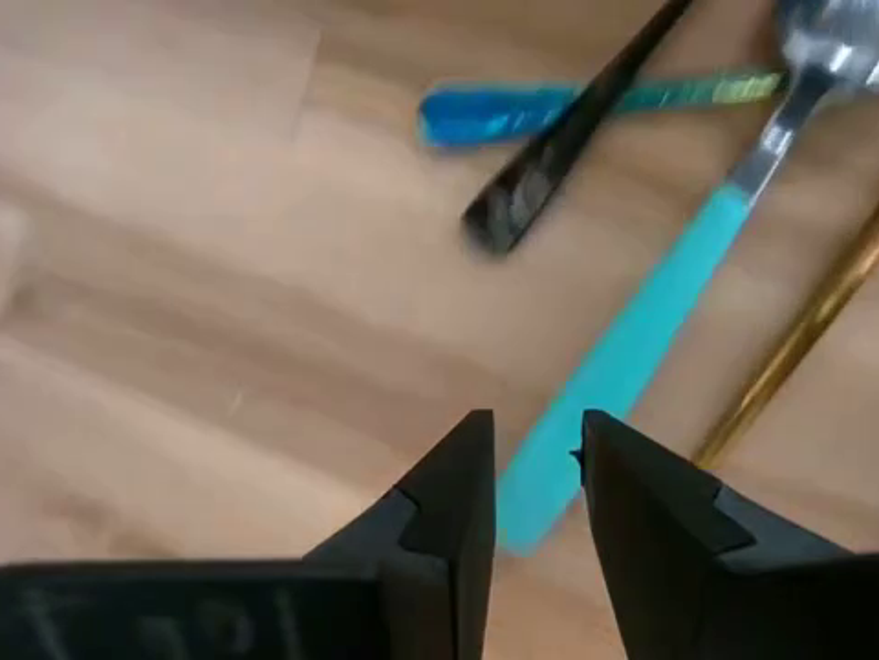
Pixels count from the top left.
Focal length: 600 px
- Treated as a south-up map, would the iridescent blue-green handle located at column 669, row 94 lie to the north of the teal-handled spoon located at column 661, row 330?
= no
- If a robot wrongly reported which side of the teal-handled spoon located at column 661, row 330 the gold handle located at column 865, row 257 is on, what did it report, right or left?
= left
- If this photo were rotated 90 degrees counterclockwise, would the gold handle located at column 865, row 257 be above or below the teal-handled spoon located at column 661, row 330?
= above
